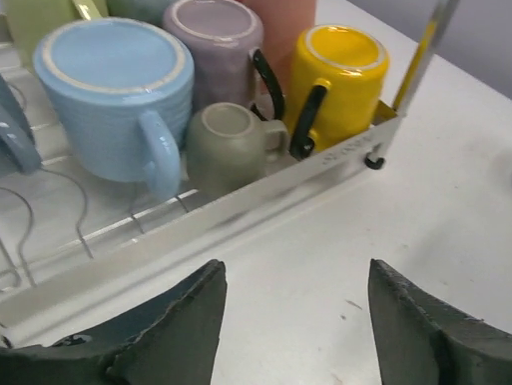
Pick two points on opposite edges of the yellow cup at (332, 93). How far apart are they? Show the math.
Actual size: about 7.9 cm
Edges: (289, 87), (378, 101)
Size in pixels = sqrt((378 - 289)^2 + (101 - 87)^2) = 90 px
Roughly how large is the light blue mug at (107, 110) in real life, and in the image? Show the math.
Actual size: about 11.9 cm
Edges: (97, 175), (123, 18)
Size in pixels = sqrt((123 - 97)^2 + (175 - 18)^2) = 159 px
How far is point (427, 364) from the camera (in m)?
0.08
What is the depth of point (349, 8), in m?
0.71
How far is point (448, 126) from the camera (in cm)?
53.3
